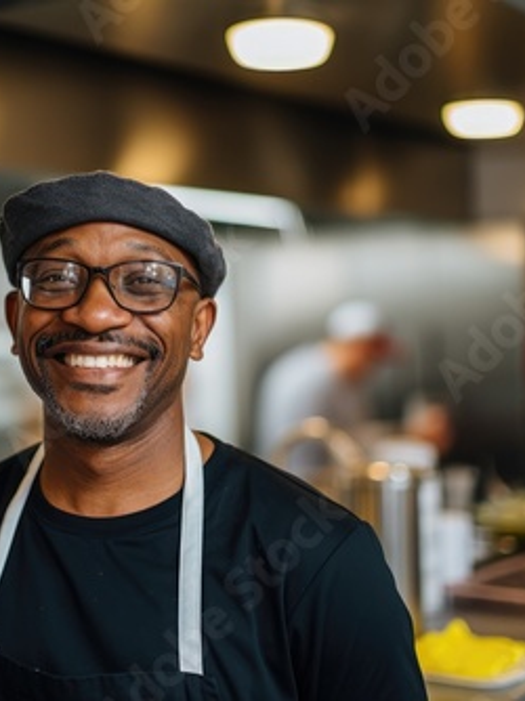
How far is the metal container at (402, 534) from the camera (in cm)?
243.0
